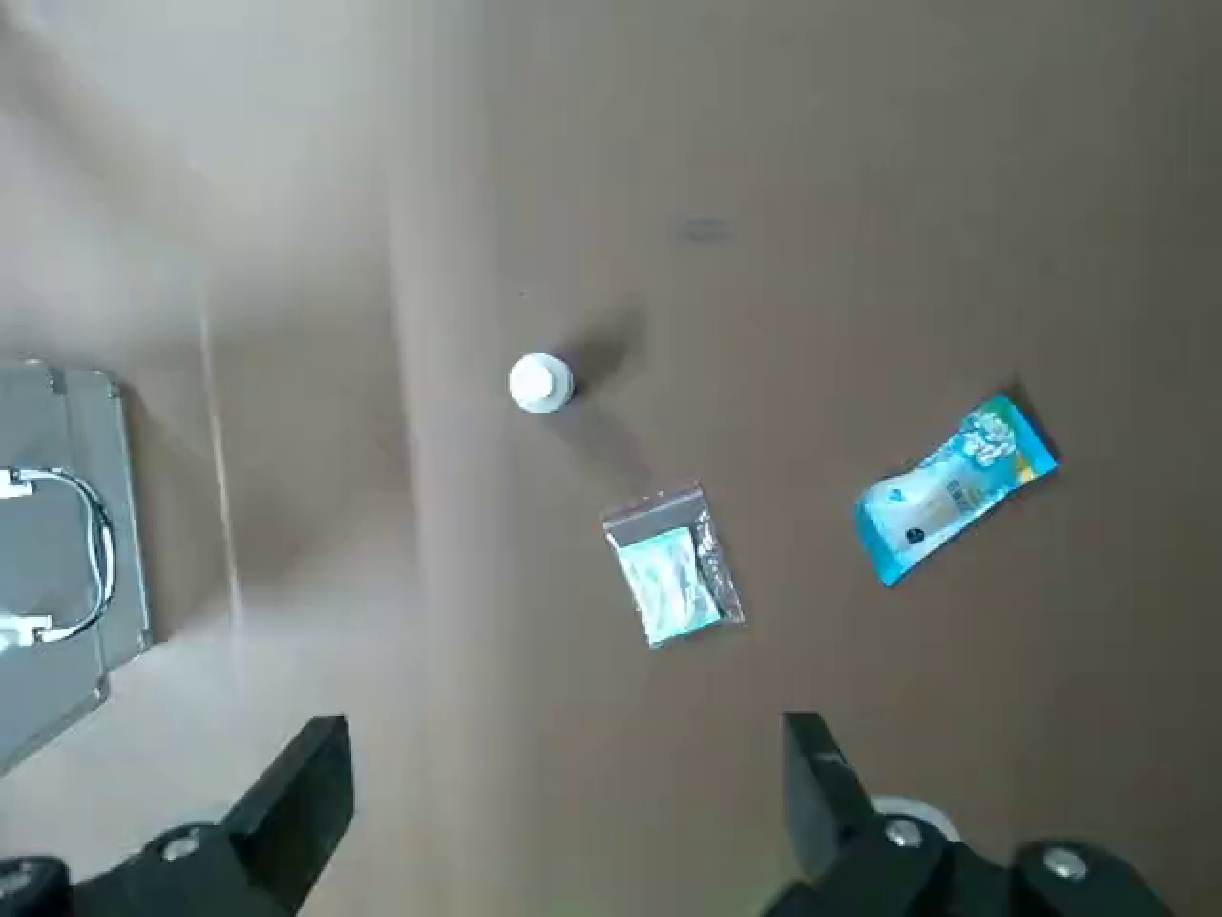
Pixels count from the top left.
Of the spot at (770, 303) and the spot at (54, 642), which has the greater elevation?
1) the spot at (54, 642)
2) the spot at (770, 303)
1)
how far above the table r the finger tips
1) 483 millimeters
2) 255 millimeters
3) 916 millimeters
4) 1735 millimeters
1)
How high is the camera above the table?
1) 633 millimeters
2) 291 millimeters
1)
